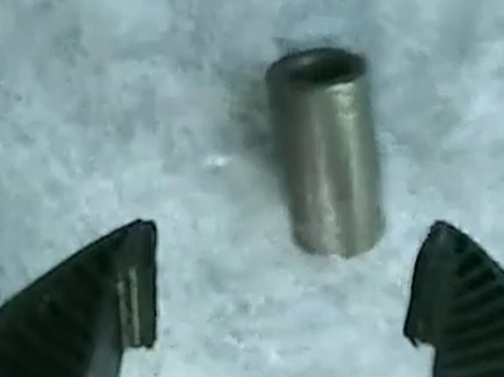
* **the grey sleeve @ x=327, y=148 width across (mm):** 18
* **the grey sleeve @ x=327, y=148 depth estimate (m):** 0.135
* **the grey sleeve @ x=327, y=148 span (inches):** 1.5
